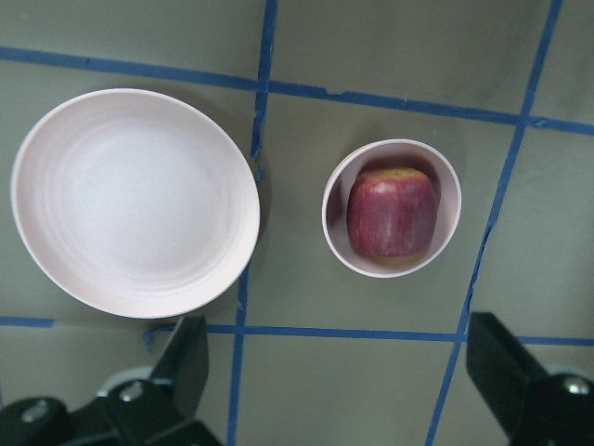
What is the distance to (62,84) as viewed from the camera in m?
0.346

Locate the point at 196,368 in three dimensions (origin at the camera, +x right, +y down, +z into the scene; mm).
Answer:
(-33, 44, 131)

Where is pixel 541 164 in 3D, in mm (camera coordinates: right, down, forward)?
(232, -55, 425)

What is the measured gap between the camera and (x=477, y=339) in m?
0.136

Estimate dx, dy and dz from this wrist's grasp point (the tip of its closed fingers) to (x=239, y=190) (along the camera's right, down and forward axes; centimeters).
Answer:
(-6.8, -6.5, 21.9)

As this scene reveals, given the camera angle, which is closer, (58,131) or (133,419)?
(133,419)

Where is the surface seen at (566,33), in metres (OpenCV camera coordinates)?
(0.233, -0.167, 0.384)

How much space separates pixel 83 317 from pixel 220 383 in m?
0.154

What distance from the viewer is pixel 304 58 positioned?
1.191ft

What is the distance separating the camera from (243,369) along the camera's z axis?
46.1 centimetres

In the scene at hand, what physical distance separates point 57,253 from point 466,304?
404 millimetres

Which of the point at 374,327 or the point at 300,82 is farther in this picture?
the point at 374,327

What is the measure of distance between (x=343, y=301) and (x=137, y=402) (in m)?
0.364

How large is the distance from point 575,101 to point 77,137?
44.4 centimetres

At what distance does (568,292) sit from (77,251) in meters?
0.506

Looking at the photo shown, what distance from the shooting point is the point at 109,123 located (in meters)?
0.350

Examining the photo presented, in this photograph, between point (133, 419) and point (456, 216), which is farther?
point (456, 216)

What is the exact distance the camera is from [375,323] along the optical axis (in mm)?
463

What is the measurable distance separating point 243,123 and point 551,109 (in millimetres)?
287

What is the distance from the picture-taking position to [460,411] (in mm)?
522

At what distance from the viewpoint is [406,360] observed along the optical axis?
0.484 metres

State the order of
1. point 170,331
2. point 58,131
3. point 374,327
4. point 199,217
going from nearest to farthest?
point 58,131 → point 199,217 → point 170,331 → point 374,327

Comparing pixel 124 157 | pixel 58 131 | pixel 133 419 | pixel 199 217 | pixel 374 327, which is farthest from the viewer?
pixel 374 327

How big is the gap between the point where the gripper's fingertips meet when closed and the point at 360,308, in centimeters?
30.3

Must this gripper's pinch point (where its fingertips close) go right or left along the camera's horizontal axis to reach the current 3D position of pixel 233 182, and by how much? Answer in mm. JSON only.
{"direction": "left", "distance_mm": 73}

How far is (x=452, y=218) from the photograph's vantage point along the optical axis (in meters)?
0.377

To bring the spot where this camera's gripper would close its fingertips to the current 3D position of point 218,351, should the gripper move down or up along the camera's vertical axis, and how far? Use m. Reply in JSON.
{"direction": "down", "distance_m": 0.096}
